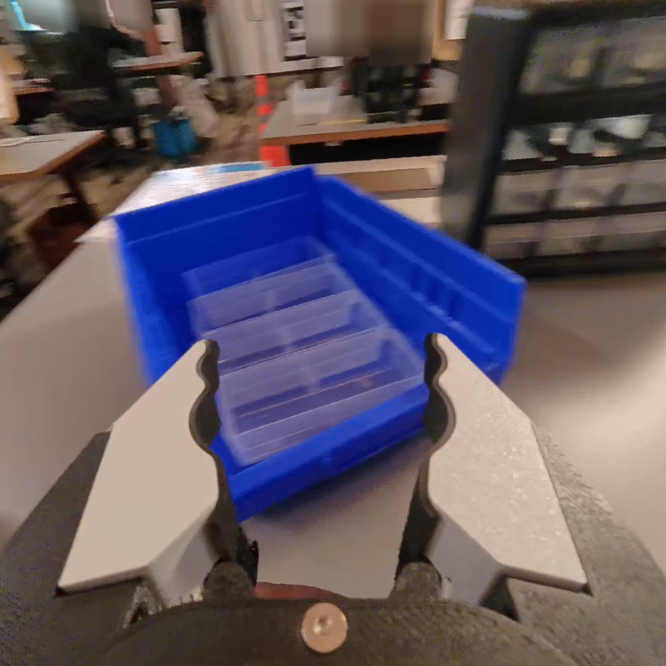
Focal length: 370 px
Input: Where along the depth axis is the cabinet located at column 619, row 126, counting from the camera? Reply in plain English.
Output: I'd estimate 33.2 cm.
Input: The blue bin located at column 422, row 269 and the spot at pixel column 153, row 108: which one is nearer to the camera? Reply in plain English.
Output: The blue bin located at column 422, row 269, by the look of it.
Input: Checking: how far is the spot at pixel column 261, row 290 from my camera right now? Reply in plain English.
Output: The spot at pixel column 261, row 290 sits about 38.0 cm away.
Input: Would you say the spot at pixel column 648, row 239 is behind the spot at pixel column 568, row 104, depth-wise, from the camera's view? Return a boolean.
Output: true
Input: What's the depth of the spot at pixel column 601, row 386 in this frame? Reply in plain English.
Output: About 29.3 cm from the camera.
